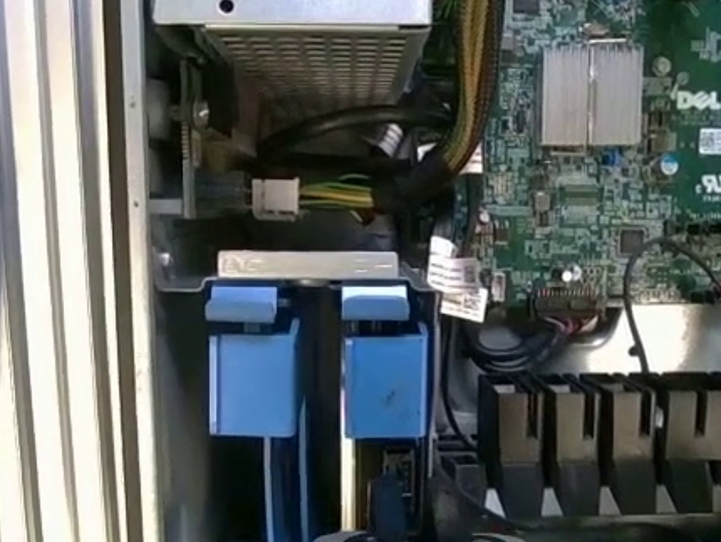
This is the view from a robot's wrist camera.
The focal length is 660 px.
<question>How far is point (565, 422) away from the disk at pixel (384, 381)? No need to be exact.</question>
<answer>10 centimeters</answer>
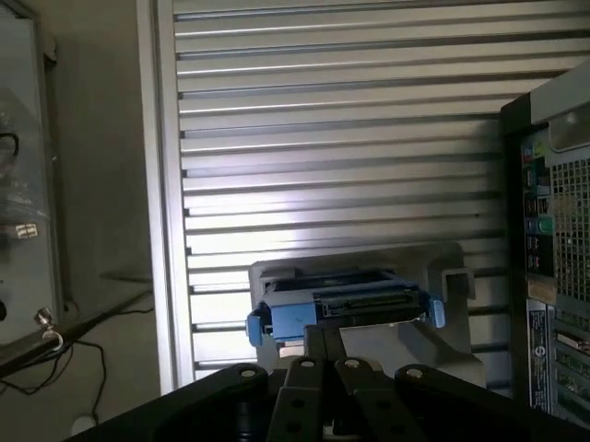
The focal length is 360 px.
<question>How far is the disk at pixel (341, 309) away from point (280, 87)? No need to be exact.</question>
<answer>25 centimeters</answer>
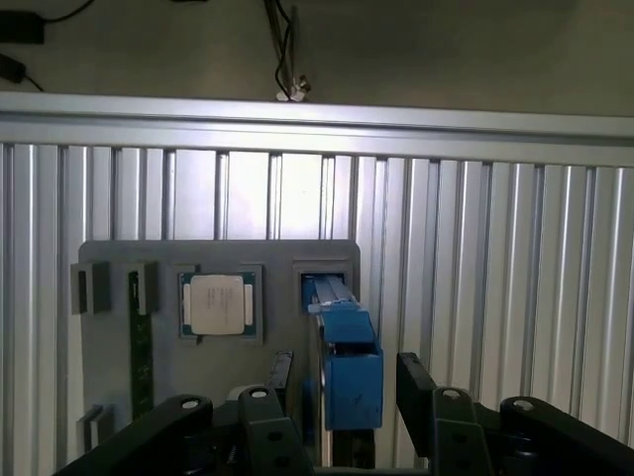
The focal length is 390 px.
<question>How far is the CPU chip at pixel (219, 302) away from point (248, 314)? No need to be exact.</question>
<answer>2 centimeters</answer>
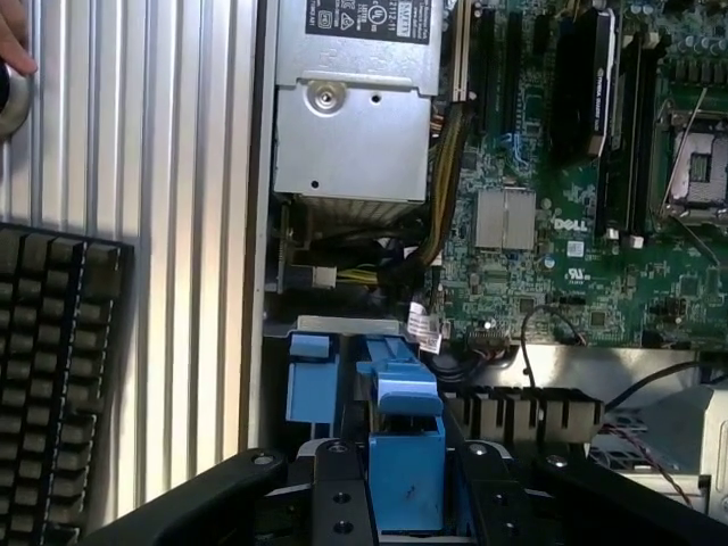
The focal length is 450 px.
<question>How far is point (348, 67) away from the black keyboard at pixel (57, 375)? No need to be exact.</question>
<answer>29 centimeters</answer>
